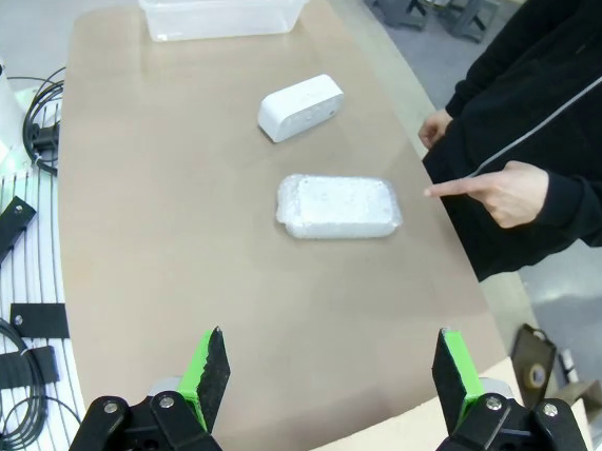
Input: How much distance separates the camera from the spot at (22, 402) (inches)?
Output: Roughly 18 in.
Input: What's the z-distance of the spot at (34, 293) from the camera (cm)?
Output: Roughly 54 cm.
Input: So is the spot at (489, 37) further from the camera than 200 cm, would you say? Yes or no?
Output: Yes.
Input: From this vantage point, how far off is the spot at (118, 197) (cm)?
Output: Roughly 50 cm.
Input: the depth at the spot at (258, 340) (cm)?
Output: Roughly 46 cm.
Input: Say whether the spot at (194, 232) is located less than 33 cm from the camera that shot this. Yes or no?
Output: No.
